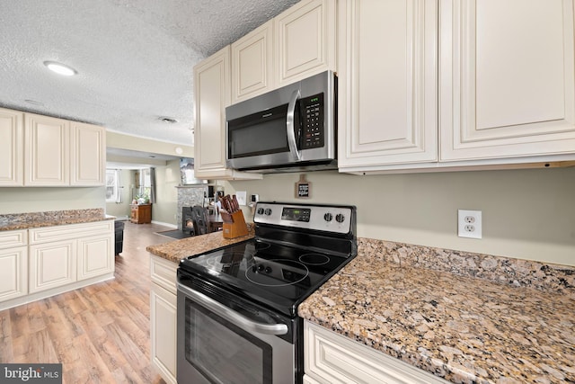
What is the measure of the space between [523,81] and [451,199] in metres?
0.51

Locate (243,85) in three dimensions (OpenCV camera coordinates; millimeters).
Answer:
(-260, -633, 1383)

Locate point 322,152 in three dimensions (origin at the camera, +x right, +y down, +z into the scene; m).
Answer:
(0.16, -0.18, 1.03)

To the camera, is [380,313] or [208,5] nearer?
[380,313]

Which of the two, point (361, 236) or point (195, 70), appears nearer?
point (361, 236)

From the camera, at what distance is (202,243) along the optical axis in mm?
1556

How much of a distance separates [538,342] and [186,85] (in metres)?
2.70

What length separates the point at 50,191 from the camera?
3150mm

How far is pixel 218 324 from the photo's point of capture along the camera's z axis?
1016 millimetres

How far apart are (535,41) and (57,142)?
168 inches

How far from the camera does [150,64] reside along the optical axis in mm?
1812

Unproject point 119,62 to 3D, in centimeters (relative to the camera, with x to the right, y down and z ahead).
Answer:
(-129, -99, 178)

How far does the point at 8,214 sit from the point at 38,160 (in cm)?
76

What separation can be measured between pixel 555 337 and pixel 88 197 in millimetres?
4734

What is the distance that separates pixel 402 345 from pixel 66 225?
12.3 ft

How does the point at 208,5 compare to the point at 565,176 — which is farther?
the point at 208,5

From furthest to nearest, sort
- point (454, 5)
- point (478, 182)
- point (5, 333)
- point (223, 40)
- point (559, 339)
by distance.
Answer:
1. point (5, 333)
2. point (223, 40)
3. point (478, 182)
4. point (454, 5)
5. point (559, 339)

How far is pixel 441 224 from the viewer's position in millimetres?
1059

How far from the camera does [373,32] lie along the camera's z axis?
3.10ft

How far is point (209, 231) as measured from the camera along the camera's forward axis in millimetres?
5121

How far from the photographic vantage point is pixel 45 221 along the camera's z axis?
9.96 feet

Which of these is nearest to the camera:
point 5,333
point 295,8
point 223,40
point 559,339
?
point 559,339

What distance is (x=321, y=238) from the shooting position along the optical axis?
1.34 m
